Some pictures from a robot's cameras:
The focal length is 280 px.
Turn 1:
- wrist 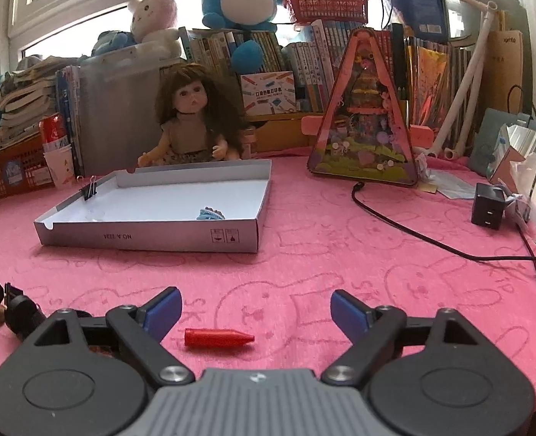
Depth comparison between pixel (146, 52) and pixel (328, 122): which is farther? Checking pixel (146, 52) against pixel (328, 122), the farther from the camera turns out to be pixel (146, 52).
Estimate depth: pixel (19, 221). Pixel (19, 221) sits 385mm from the camera.
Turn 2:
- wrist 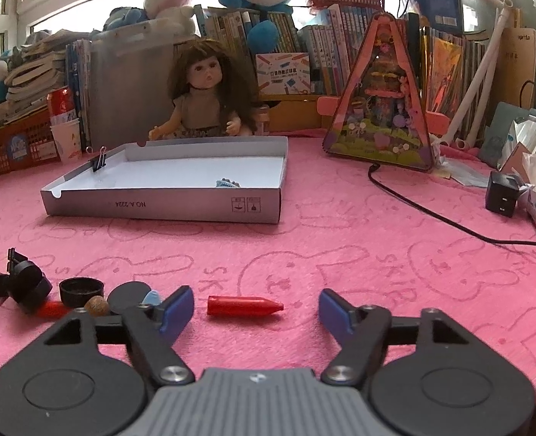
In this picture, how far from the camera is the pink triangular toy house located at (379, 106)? Measured from the camera, the pink triangular toy house located at (379, 106) is 406mm away.
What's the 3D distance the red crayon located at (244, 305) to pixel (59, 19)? Between the red crayon located at (244, 305) and pixel (59, 19), the distance is 1117mm.
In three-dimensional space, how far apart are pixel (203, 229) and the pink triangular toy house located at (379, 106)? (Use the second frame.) The direct distance between pixel (203, 229) and the pink triangular toy house located at (379, 106) works out to 337mm.
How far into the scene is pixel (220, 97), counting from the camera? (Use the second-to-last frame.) Pixel (220, 97) sits 523mm from the camera.
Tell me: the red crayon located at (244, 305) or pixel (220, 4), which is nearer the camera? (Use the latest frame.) Out of the red crayon located at (244, 305) and pixel (220, 4), closest to the camera is the red crayon located at (244, 305).
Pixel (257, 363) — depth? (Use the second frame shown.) Pixel (257, 363) has a depth from the camera of 137mm.
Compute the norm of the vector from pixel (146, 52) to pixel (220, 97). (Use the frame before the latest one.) The distance separating pixel (146, 52) and pixel (220, 97) is roughly 245mm.
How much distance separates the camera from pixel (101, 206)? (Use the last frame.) The range from the camera to pixel (101, 206) is 273mm.
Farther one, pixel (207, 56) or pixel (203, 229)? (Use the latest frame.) Depth comparison of pixel (207, 56) and pixel (203, 229): the farther is pixel (207, 56).
